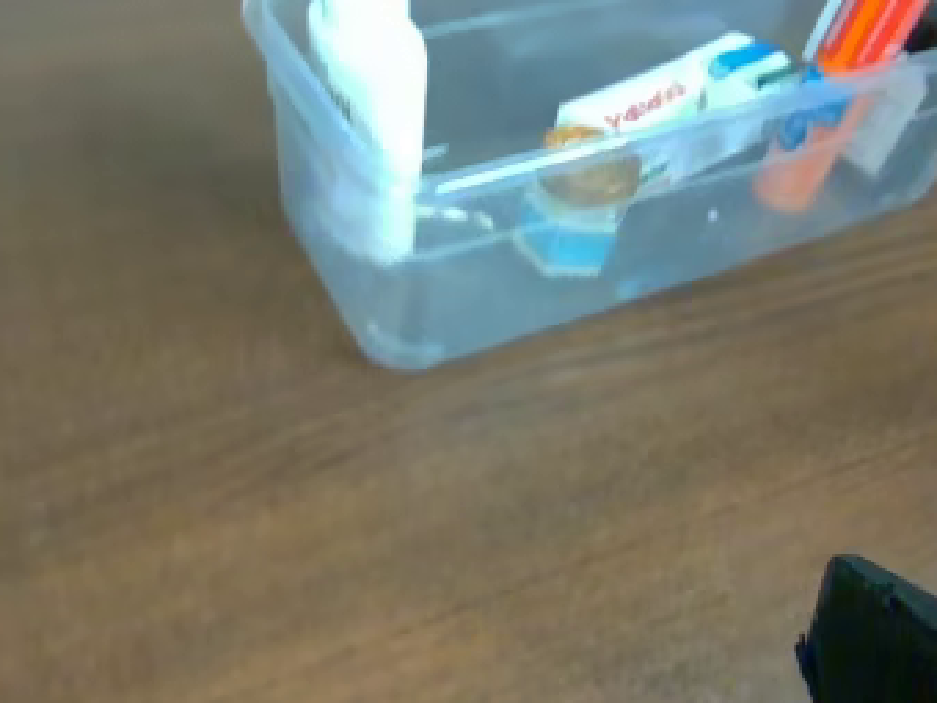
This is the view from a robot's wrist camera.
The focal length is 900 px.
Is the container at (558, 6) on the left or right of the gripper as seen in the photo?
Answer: Right.
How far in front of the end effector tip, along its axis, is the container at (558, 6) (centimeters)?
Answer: Approx. 34.5 centimeters.
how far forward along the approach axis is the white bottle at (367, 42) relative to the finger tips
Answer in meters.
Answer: Approx. 0.238 meters.
